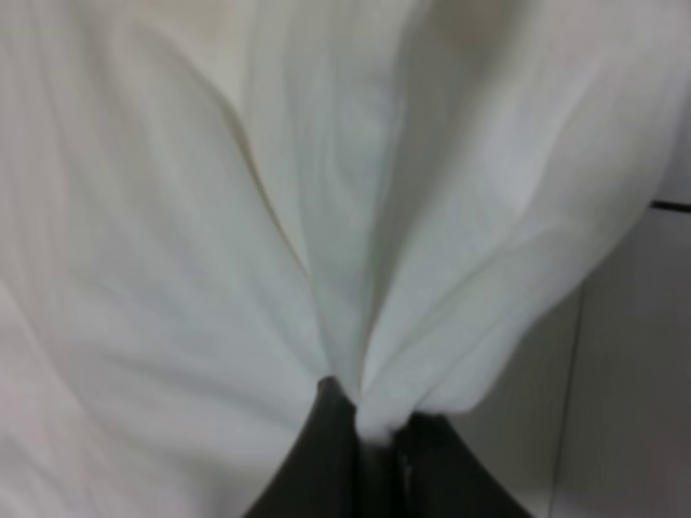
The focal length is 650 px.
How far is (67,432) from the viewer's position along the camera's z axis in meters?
0.30

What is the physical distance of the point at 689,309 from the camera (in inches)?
9.87
